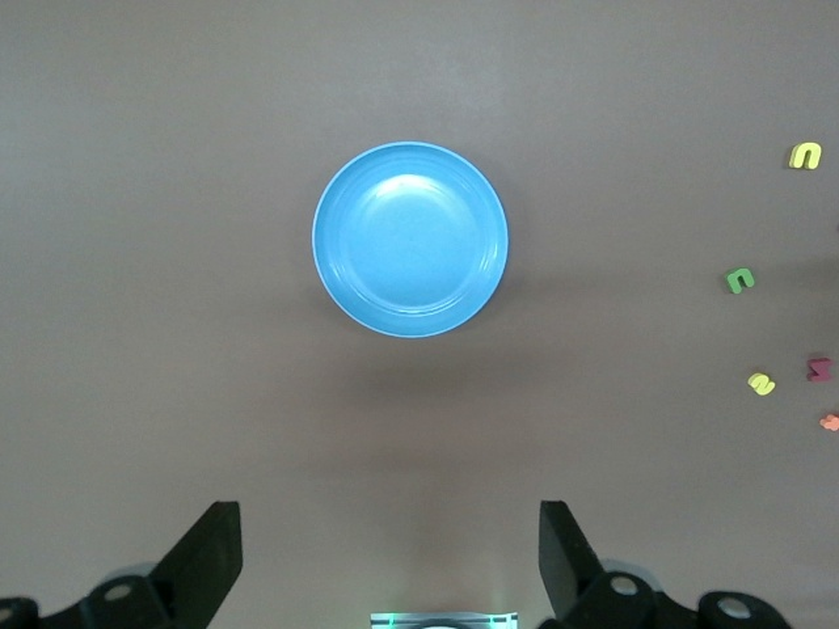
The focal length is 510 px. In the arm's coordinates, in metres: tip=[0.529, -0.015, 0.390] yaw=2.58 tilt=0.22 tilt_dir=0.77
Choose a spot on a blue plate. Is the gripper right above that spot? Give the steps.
Blue plate: at (409, 232)
Going straight down, the gripper lands at: (431, 270)
Offset right in the image ≈ -0.021 m
Offset up in the image ≈ 0.040 m
Image right, in the arm's axes = (cos(yaw), sin(yaw)) = (cos(2.58), sin(2.58)) = (-0.846, 0.533)
Image up, in the arm's axes = (-sin(yaw), cos(yaw)) = (-0.533, -0.846)
Move = offset right × image right + offset up × image up = -0.021 × (-0.846, 0.533) + 0.040 × (-0.533, -0.846) = (-0.004, -0.045) m
Target = tip + move = (0.529, -0.015) + (-0.004, -0.045) = (0.525, -0.060) m
Length of the move = √((-0.004)² + (-0.045)²) = 0.045 m
Lined up (within 0.02 m)? 0.045 ≥ 0.02, so no
